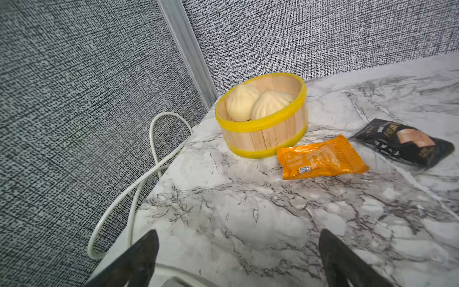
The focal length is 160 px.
Prompt: Along the approach axis only, how far from the fingertips to the orange packet seen at (320, 162)? A rough figure will do. Say it as you would aloud.
Response: Ten centimetres

Prompt: I'm aiming for the black packet seen at (402, 144): left or right from here?
Response: Right

Prompt: How much farther forward along the gripper's axis is the black packet seen at (402, 144) than the fingertips? A rough figure will do. Say it as you would aloud.
Response: Nine centimetres

Prompt: Need to know: does aligning with the orange packet seen at (320, 162) require a leftward move of the jaws?
Response: No

